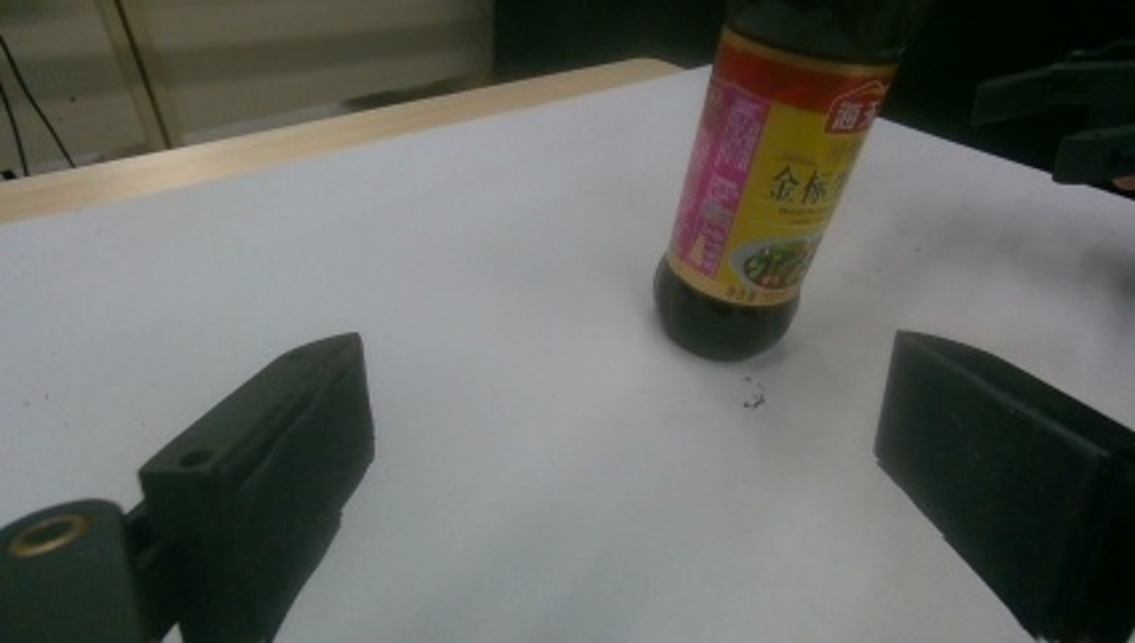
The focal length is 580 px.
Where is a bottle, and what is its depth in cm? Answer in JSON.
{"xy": [809, 52], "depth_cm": 17.9}
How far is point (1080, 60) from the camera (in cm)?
33.0
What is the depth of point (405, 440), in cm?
21.4
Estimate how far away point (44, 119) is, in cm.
108.8
